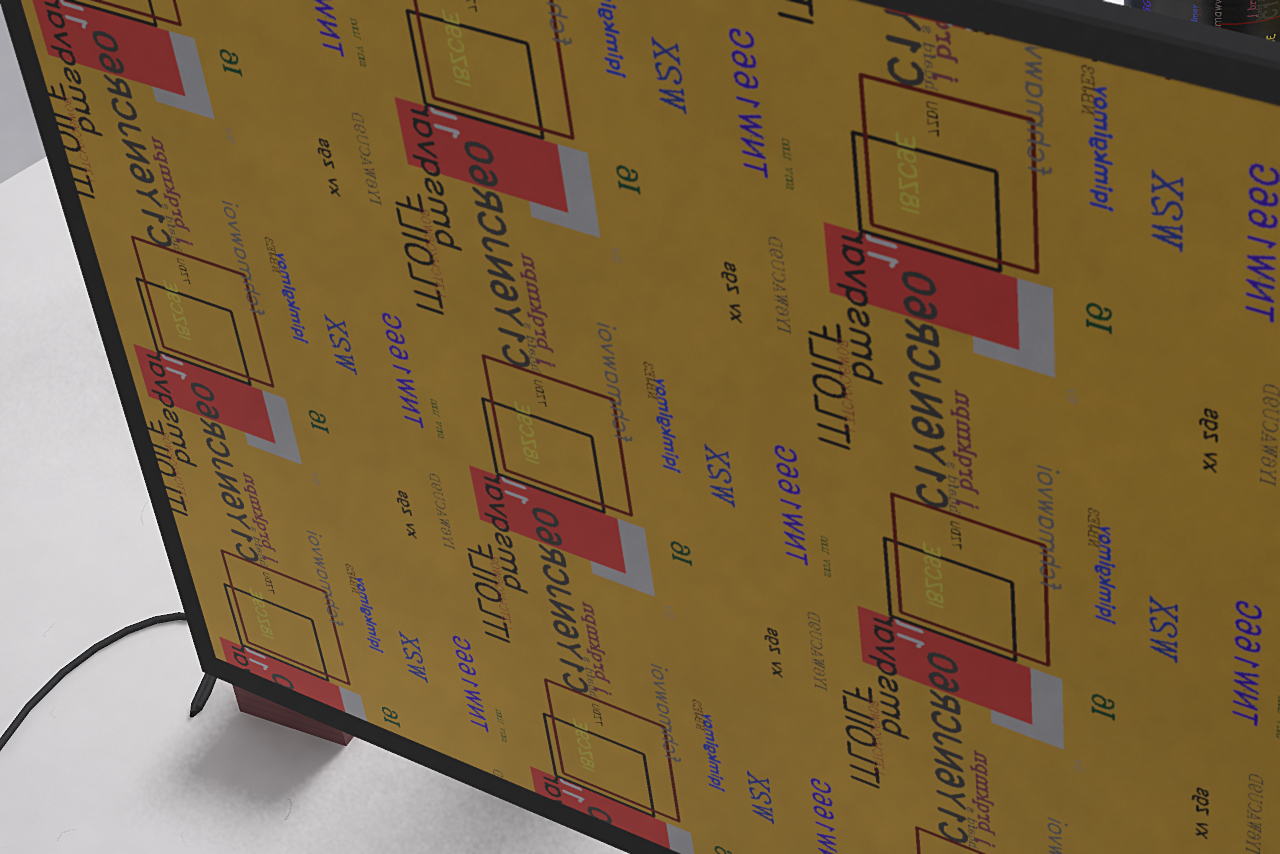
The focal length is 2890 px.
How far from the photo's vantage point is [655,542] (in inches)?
28.76

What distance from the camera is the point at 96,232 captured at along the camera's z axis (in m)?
0.786

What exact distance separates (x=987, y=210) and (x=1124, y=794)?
0.167 metres

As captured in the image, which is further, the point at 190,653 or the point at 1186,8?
the point at 1186,8

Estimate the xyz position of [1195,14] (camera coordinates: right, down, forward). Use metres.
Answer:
(0.232, -0.172, 1.209)

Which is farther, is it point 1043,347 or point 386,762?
point 386,762

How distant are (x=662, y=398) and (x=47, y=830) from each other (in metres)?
0.445

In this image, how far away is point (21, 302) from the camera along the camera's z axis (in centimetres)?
129.0

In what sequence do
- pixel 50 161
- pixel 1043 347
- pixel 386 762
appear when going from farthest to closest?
pixel 386 762 > pixel 50 161 > pixel 1043 347

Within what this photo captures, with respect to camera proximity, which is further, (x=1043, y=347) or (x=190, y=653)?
(x=190, y=653)

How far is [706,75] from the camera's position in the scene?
61.7 centimetres

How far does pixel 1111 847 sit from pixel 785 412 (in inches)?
5.39

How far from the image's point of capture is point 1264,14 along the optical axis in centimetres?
120.5

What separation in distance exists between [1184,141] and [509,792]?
364 millimetres

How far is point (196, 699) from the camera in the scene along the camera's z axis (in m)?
1.086

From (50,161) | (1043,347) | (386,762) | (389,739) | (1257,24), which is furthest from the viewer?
(1257,24)

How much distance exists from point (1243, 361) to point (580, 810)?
311 millimetres

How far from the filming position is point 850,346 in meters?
0.644

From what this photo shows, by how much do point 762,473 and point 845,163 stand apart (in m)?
0.105

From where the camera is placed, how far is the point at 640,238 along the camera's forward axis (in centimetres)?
66.1

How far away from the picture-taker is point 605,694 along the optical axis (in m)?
0.786

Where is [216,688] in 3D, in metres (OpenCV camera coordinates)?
(-0.160, 0.099, 1.093)

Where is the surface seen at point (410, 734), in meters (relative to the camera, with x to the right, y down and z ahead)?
(-0.068, 0.091, 0.858)
